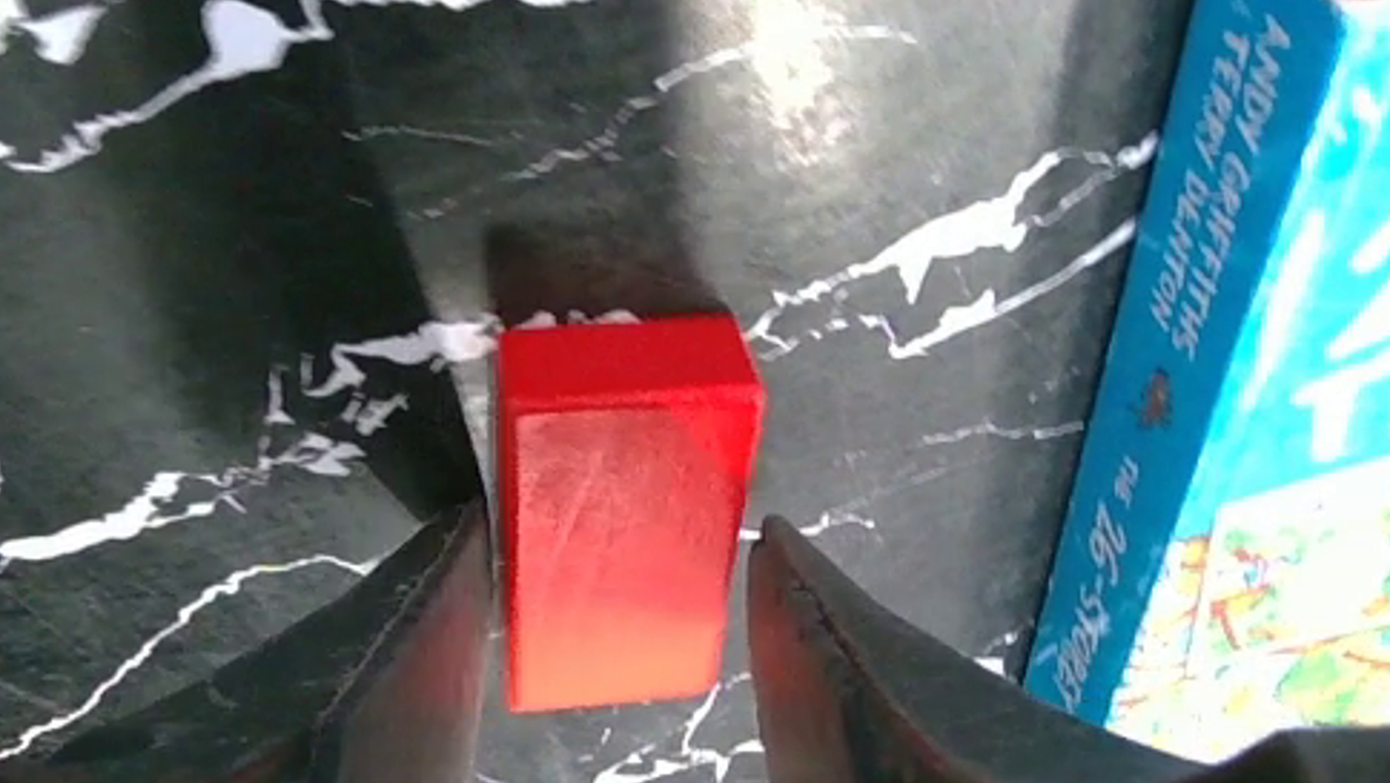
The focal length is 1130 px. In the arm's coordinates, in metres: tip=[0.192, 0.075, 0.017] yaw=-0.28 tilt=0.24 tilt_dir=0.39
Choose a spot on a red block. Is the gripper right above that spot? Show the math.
Red block: at (631, 423)
Where the gripper would land: (613, 531)
Offset right in the picture ≈ 0.000 m
Offset up in the picture ≈ 0.029 m
Picture right, in the arm's axes = (cos(yaw), sin(yaw)) = (cos(-0.28), sin(-0.28)) = (0.961, -0.276)
Picture up, in the arm's axes = (-sin(yaw), cos(yaw)) = (0.276, 0.961)
Move = offset right × picture right + offset up × picture up = 0.000 × (0.961, -0.276) + 0.029 × (0.276, 0.961) = (0.008, 0.028) m
New position = tip + move = (0.192, 0.075) + (0.008, 0.028) = (0.200, 0.103) m
Distance to move = √(0.008² + 0.028²) = 0.029 m
Lined up (within 0.02 m)? 0.029 ≥ 0.02, so no
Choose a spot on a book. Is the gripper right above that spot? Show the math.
Book: at (1314, 532)
Where the gripper would land: (613, 531)
Offset right in the picture ≈ 0.086 m
Offset up in the picture ≈ 0.005 m
Picture right, in the arm's axes = (cos(yaw), sin(yaw)) = (cos(-0.28), sin(-0.28)) = (0.961, -0.276)
Picture up, in the arm's axes = (-sin(yaw), cos(yaw)) = (0.276, 0.961)
Move = offset right × picture right + offset up × picture up = 0.086 × (0.961, -0.276) + 0.005 × (0.276, 0.961) = (0.084, -0.019) m
New position = tip + move = (0.192, 0.075) + (0.084, -0.019) = (0.276, 0.056) m
Distance to move = √(0.084² + (-0.019)²) = 0.086 m
Lined up (within 0.02 m)? 0.086 ≥ 0.02, so no
